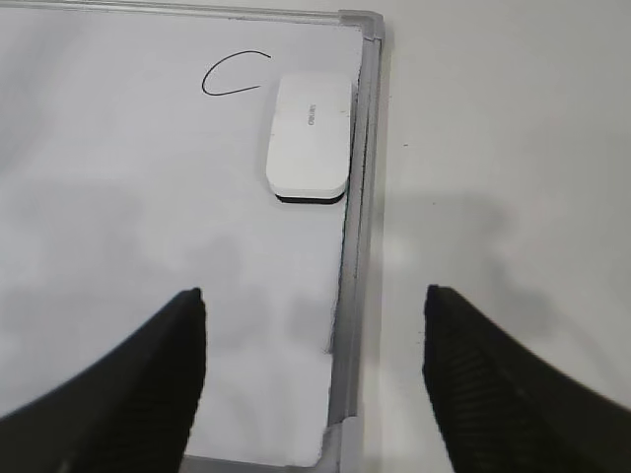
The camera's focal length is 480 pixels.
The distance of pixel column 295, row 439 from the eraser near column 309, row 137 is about nine inches.
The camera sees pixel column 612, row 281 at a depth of fourteen inches.
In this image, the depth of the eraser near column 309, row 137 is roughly sixteen inches.
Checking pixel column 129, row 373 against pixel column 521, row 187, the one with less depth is pixel column 129, row 373.
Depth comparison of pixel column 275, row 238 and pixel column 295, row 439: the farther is pixel column 275, row 238.
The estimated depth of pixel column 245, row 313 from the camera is thirteen inches.
